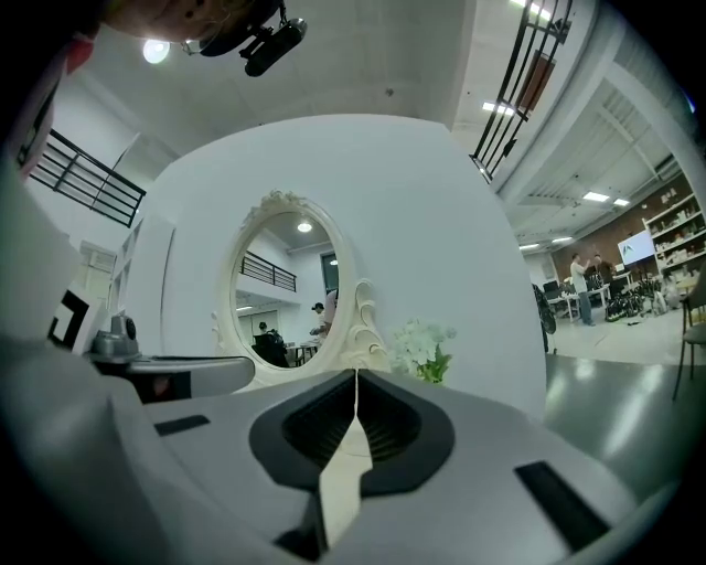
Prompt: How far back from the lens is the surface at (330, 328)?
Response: 451 mm

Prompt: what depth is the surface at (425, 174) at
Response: 574 mm

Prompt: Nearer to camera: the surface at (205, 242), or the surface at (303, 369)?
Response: The surface at (303, 369)

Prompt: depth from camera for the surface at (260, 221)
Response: 595 mm

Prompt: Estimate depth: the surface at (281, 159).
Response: 686 mm

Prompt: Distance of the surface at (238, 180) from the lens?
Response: 697 mm

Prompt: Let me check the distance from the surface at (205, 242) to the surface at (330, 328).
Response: 757 mm

